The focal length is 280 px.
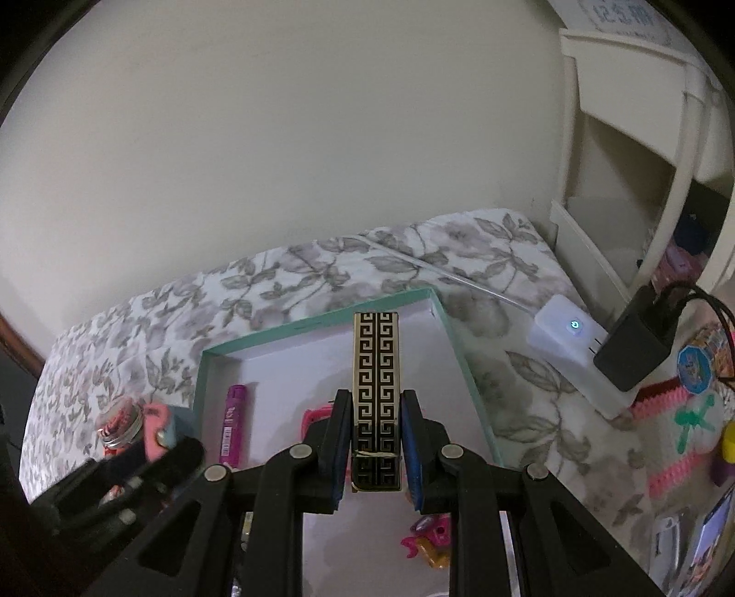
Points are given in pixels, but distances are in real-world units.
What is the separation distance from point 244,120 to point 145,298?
358mm

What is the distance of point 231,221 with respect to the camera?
342 mm

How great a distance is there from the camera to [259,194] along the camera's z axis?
1.049 ft

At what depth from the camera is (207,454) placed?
0.642 feet

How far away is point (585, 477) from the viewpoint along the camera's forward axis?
0.461ft

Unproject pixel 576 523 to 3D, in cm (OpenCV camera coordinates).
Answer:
(5.0, 4.9, 4.2)

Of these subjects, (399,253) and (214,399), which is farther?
(399,253)

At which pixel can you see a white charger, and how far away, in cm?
(574, 349), 17.7 cm

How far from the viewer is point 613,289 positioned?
0.239 meters

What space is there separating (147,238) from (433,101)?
18.25 inches

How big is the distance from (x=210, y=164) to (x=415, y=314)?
1.043 ft

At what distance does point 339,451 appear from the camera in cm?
8.3

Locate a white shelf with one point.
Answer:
(643,137)

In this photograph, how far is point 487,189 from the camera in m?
0.330

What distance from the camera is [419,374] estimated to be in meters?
0.219

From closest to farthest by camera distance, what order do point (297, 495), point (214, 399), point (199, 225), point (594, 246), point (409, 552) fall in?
point (297, 495) → point (409, 552) → point (214, 399) → point (594, 246) → point (199, 225)

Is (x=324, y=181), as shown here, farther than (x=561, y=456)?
Yes

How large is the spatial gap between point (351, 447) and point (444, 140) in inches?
13.26

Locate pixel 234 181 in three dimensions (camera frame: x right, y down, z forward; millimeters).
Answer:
(-180, -185, 301)
